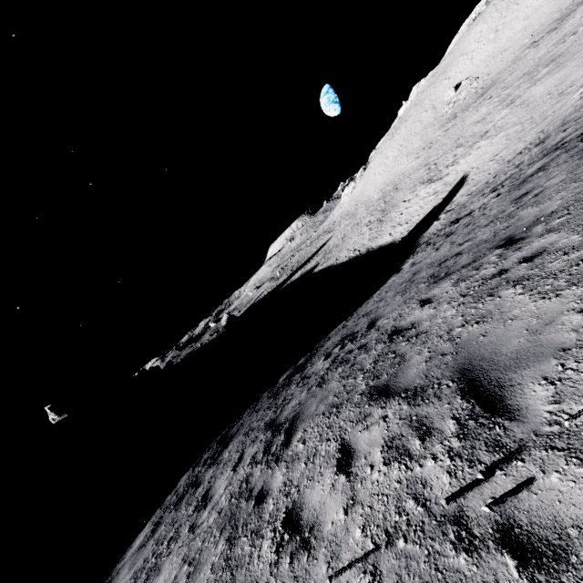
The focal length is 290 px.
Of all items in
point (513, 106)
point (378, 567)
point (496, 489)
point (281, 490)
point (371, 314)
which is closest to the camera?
point (496, 489)

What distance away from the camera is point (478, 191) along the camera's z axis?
789 inches

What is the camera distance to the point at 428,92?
64062 millimetres

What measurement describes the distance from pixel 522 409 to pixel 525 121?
30683 millimetres

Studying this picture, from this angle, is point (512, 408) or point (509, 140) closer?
point (512, 408)

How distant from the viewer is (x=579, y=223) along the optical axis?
4.23 m

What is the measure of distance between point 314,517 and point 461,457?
1.94 meters

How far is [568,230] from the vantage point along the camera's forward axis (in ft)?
14.1

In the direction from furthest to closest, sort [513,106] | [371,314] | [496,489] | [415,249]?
[513,106], [415,249], [371,314], [496,489]

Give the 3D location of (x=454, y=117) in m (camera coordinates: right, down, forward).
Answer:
(27.37, -29.36, 49.06)

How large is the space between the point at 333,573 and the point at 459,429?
1.77 m

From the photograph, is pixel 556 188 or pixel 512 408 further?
pixel 556 188

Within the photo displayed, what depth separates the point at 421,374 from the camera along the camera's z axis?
13.5 feet

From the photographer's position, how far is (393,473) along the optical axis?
3.05 meters

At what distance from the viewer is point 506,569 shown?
5.81 feet

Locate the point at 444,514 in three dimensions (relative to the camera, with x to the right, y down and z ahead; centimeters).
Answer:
(122, 177, 231)

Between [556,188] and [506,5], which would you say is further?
[506,5]

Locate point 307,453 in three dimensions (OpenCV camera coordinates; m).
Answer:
(0.26, 2.66, 4.80)

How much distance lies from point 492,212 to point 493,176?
43.7 ft

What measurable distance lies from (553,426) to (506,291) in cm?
262

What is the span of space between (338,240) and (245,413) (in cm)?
5597

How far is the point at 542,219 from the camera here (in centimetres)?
536

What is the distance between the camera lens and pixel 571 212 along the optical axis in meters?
4.71
